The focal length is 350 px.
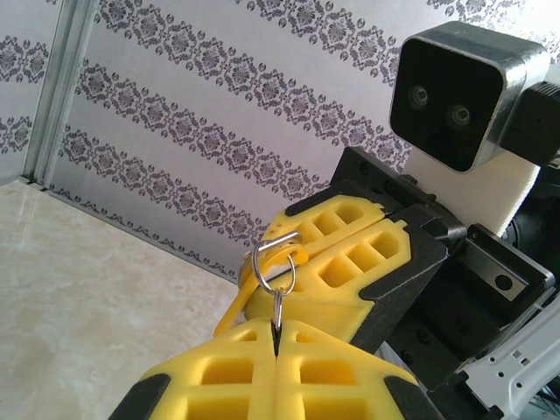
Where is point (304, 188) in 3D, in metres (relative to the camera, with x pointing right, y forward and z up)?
(0.060, 0.673, 0.047)

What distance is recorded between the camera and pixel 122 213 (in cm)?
72.2

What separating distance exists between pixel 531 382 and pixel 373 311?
0.401m

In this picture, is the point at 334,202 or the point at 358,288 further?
the point at 334,202

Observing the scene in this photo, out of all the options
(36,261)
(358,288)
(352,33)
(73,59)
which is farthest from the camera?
(73,59)

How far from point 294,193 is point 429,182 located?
20.46 inches

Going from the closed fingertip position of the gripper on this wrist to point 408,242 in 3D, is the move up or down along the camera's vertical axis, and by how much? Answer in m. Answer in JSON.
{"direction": "up", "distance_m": 0.023}

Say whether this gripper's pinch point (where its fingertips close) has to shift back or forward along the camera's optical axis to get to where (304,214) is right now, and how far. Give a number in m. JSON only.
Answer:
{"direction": "forward", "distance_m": 0.042}

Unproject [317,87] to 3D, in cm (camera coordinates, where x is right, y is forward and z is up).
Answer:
(7.6, 61.0, 22.3)

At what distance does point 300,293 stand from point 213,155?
58.6 centimetres

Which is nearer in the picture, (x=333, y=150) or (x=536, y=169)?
(x=536, y=169)

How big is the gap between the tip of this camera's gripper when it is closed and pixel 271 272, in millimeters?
23

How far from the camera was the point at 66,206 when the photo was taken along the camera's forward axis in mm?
614

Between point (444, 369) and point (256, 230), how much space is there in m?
0.578

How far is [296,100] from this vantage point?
2.035 feet

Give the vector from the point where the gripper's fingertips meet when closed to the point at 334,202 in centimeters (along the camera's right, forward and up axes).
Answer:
(2.4, 4.7, 3.8)

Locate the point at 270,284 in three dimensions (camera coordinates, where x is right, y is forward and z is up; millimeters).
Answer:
(-1, 111, -23)

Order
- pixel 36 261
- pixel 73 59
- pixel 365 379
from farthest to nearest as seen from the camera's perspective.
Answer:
pixel 73 59, pixel 36 261, pixel 365 379

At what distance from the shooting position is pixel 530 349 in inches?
15.25

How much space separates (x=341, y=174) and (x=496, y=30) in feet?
1.893

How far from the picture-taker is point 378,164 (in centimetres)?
16.3

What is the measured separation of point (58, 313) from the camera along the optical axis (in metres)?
0.419

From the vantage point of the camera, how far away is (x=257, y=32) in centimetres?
58.9

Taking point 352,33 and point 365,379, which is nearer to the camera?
point 365,379

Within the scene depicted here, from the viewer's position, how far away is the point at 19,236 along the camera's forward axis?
0.499 metres

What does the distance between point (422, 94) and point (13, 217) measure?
24.10 inches

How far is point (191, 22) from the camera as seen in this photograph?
59.2cm
